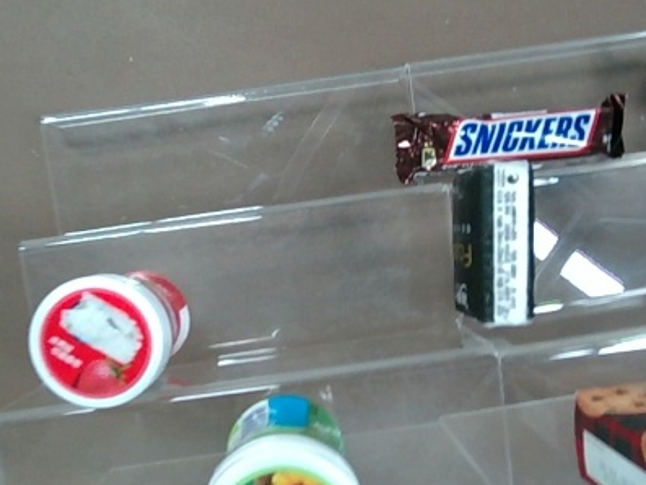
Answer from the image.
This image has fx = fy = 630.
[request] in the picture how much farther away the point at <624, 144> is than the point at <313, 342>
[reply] 8.1 cm
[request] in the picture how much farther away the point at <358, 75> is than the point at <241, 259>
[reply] 9.0 cm
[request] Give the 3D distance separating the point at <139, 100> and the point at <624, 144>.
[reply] 32.3 cm
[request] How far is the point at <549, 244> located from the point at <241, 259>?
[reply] 19.7 cm
